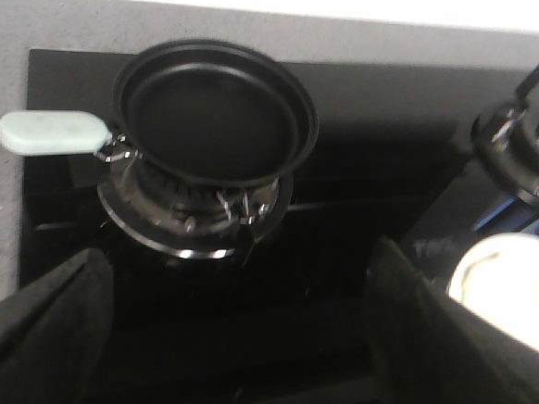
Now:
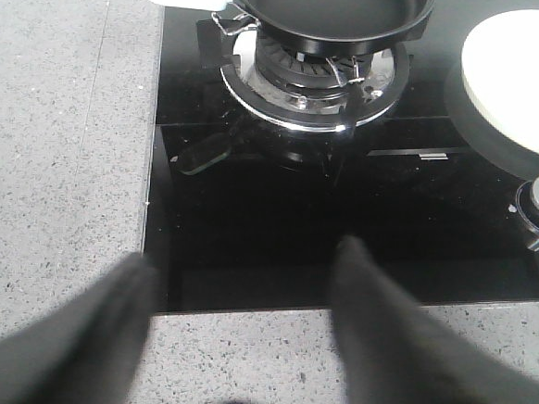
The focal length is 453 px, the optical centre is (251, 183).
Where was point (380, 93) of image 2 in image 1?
[267, 210]
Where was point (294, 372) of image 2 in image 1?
out of view
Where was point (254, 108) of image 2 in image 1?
[136, 233]
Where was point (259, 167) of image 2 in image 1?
[145, 306]
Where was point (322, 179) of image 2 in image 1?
[214, 314]
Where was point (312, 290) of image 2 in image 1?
out of view
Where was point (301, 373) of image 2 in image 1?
out of view
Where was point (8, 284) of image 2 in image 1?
out of view
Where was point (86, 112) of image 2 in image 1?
out of view
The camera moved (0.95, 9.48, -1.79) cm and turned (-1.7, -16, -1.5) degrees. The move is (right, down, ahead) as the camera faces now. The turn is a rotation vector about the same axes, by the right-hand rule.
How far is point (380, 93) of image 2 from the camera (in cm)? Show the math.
Same point in image 1: (267, 210)
Lens distortion: small
Without the rotation = (267, 210) rotated by (1.7, 16, 1.5) degrees = (398, 200)
Shift in y = 200 - 93 = 107 px
Pixels from centre = 200 - 183 = 17 px
Depth = (focal length × move down - pixels from centre × move ahead) / shift = (453 × 9.48 - 17 × (-1.79)) / 107 = (4294.44 - (-30.43)) / 107 = 4324.87 / 107 = 40.4 cm
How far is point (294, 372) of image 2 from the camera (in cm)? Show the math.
Same point in image 1: out of view, so can't triangulate
Depth ≈ 29.0 cm
